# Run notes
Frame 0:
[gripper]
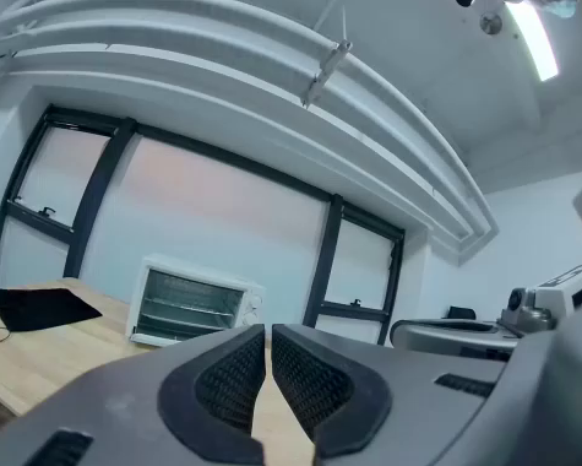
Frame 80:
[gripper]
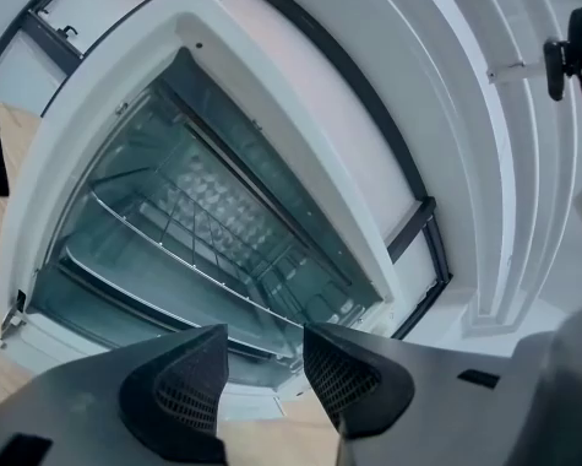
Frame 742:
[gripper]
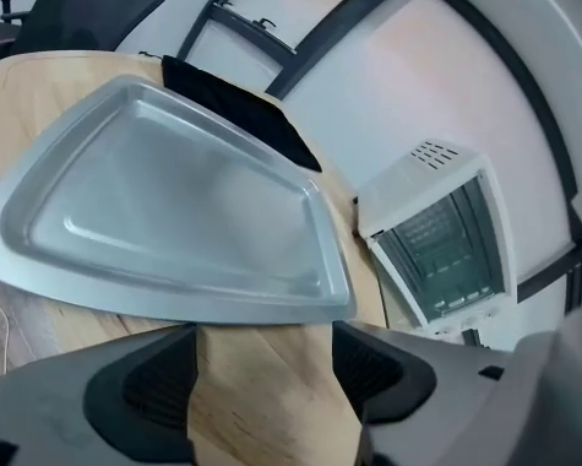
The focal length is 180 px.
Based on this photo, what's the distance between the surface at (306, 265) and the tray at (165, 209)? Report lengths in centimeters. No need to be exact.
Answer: Roughly 15 cm.
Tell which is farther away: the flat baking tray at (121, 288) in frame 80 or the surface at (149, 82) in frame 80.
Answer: The flat baking tray at (121, 288) in frame 80.
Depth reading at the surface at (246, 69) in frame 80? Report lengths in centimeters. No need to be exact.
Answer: Roughly 7 cm.
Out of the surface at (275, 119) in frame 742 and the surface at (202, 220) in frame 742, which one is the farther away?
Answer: The surface at (275, 119) in frame 742.
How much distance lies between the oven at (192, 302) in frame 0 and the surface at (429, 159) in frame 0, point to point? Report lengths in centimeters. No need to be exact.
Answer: Roughly 166 cm.
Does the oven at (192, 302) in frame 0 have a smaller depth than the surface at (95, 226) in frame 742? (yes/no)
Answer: No.
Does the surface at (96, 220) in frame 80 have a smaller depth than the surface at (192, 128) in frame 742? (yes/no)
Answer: Yes.
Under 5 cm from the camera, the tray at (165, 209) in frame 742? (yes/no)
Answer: No.
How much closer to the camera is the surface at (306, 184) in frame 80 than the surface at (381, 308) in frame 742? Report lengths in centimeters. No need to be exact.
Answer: 18 cm.
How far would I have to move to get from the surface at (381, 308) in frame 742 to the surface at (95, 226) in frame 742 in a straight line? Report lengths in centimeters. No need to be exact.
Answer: Roughly 38 cm.
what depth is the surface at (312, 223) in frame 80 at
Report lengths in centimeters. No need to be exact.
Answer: Roughly 17 cm.
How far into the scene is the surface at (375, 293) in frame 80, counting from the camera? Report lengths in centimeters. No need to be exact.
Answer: Roughly 23 cm.
